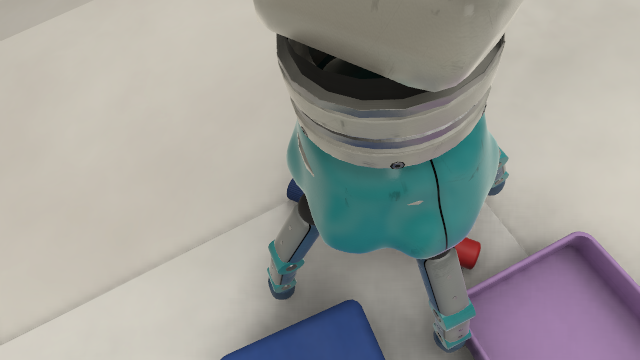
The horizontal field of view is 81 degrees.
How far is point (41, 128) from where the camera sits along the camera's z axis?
1.213 feet

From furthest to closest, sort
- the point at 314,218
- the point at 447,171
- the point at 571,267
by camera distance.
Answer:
the point at 571,267, the point at 314,218, the point at 447,171

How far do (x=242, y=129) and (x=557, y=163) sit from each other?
24.5cm

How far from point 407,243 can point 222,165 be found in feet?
0.704

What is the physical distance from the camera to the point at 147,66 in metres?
0.387

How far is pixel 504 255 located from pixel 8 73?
1.733 ft

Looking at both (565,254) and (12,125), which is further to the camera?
(12,125)

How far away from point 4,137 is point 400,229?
42.3 cm

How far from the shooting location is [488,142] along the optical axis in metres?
0.126

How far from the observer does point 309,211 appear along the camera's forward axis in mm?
157

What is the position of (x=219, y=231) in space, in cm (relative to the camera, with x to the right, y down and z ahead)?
(-7.6, 3.9, 28.4)

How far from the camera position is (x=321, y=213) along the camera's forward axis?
5.28 inches

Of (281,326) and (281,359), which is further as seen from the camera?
(281,326)

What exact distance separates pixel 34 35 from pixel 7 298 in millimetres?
325

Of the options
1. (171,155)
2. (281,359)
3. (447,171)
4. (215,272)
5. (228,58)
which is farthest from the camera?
(228,58)

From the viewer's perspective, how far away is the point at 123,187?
318 mm

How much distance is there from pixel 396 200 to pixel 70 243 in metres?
0.293

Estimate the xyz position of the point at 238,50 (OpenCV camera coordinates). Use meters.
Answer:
(-0.082, -0.130, 0.376)

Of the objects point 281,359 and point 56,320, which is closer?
point 281,359

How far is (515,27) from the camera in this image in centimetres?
33.1

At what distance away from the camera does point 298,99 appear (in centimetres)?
9.6

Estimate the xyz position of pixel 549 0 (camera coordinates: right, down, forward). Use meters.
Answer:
(0.207, -0.162, 0.339)

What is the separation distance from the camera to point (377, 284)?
0.240 meters
